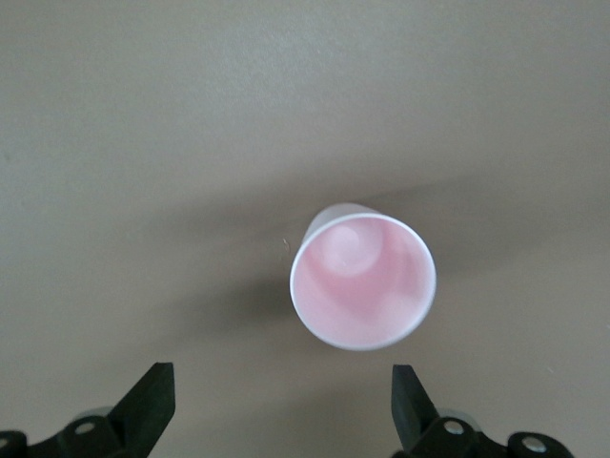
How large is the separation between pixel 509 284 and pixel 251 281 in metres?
0.20

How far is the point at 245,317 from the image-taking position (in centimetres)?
28.2

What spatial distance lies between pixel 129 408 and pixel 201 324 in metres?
0.17

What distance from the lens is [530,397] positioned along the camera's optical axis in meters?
0.31

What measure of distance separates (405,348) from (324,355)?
65 millimetres

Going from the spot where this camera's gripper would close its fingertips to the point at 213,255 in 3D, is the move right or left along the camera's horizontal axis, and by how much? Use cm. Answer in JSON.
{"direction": "left", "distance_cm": 5.8}

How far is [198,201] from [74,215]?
0.09 metres

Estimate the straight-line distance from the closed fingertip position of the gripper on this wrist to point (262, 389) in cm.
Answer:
15.2

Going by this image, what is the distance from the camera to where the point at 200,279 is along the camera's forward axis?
0.27m

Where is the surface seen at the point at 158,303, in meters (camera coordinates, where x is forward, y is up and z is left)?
(0.276, -0.053, 0.112)

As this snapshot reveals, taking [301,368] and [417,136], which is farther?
[301,368]

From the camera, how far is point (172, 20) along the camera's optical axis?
0.23 metres

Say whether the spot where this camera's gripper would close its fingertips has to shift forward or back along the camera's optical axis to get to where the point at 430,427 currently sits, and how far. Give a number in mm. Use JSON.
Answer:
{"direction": "back", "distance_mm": 59}

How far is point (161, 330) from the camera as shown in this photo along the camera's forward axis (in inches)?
11.11

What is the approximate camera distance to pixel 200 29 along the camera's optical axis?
0.23 metres

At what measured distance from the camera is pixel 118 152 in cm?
24.7

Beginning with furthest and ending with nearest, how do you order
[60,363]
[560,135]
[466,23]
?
1. [60,363]
2. [560,135]
3. [466,23]

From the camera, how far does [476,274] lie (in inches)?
11.02

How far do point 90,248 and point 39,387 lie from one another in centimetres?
12.8

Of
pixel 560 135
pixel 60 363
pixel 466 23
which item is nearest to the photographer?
pixel 466 23

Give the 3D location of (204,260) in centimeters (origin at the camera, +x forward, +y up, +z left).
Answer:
(26.9, -2.0, 7.5)

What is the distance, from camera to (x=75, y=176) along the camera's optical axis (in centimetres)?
25.0

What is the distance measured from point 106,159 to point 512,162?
281 mm

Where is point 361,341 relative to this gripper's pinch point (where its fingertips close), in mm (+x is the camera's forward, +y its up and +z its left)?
(47, 1, -41)

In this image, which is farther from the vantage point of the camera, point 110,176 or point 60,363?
point 60,363

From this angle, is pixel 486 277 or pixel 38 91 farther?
pixel 486 277

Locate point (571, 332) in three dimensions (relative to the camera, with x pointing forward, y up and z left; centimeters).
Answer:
(29.6, -8.0, -21.3)
